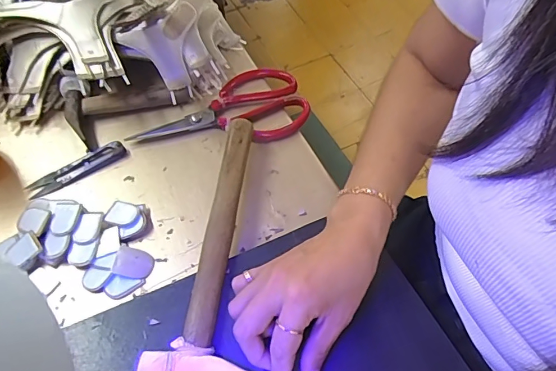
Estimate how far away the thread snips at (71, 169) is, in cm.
44.0
